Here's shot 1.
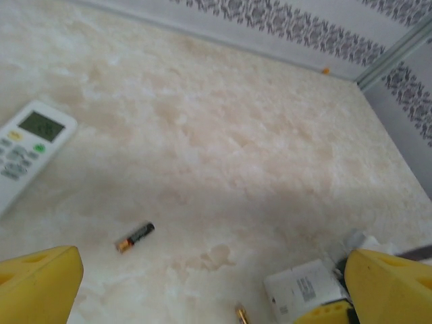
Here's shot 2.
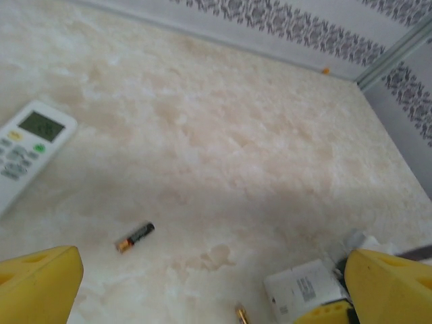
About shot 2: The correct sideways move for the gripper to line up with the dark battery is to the left.
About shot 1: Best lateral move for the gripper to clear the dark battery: right.
